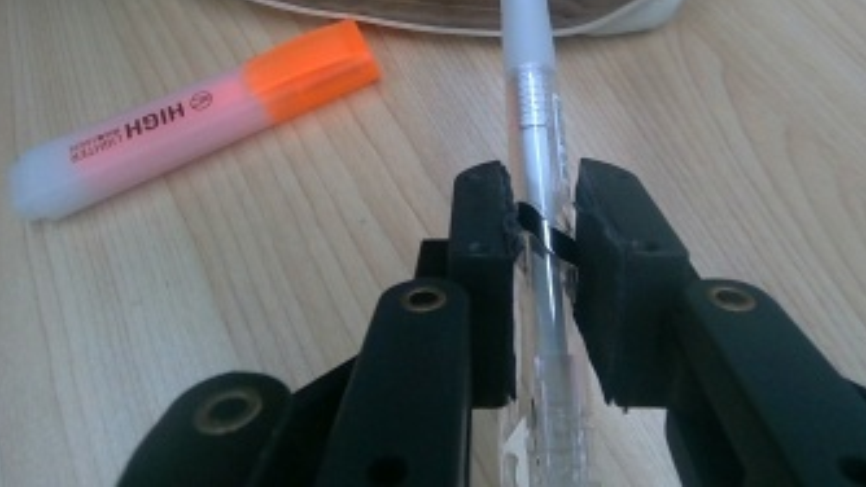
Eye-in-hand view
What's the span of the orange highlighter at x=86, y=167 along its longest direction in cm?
The true length of the orange highlighter at x=86, y=167, not its pixel size, is 11.6 cm.
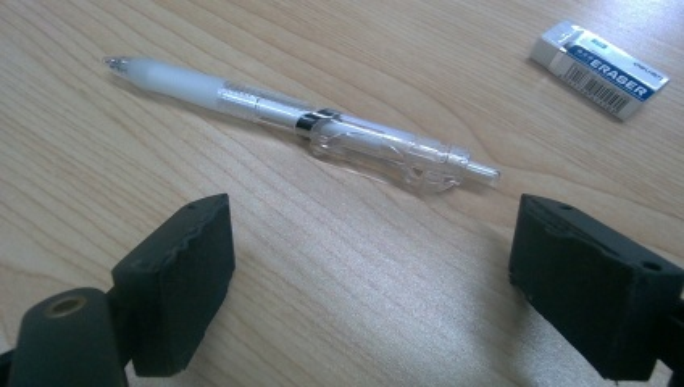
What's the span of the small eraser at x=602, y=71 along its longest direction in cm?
The true length of the small eraser at x=602, y=71, not its pixel size, is 4.2 cm.
